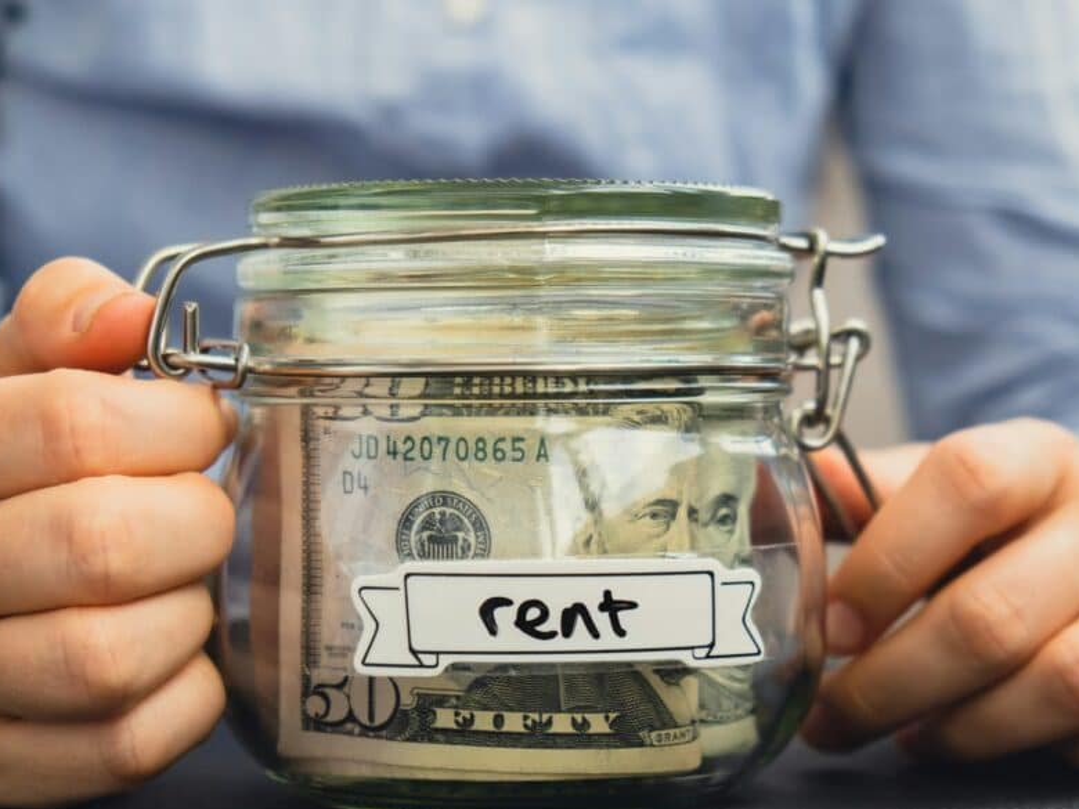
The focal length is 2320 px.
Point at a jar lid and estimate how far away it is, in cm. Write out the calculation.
Position in the image: (506, 203)
Endpoints: (252, 209), (779, 203)
Size in the image = √((779 − 252)² + (209 − 203)²) = 527 px
True size ≈ 8.8 cm
Depth = focal length × true size / size in the image = 2320 × 8.8 / 527 = 38.7 cm
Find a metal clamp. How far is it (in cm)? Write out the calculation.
Position in the image: (803, 340)
Endpoints: (134, 284), (865, 346)
Size in the image = √((865 − 134)² + (346 − 284)²) = 734 px
True size ≈ 13.5 cm
Depth = focal length × true size / size in the image = 2320 × 13.5 / 734 = 42.7 cm
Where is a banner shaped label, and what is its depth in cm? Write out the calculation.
Position in the image: (555, 614)
Endpoints: (360, 614), (751, 606)
Size in the image = √((751 − 360)² + (614 − 606)²) = 391 px
True size ≈ 6.3 cm
Depth = focal length × true size / size in the image = 2320 × 6.3 / 391 = 37.4 cm
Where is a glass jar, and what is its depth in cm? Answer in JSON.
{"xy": [520, 491], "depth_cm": 37.6}
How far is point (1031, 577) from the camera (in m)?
0.43
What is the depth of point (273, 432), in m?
0.41
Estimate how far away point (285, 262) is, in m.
0.40
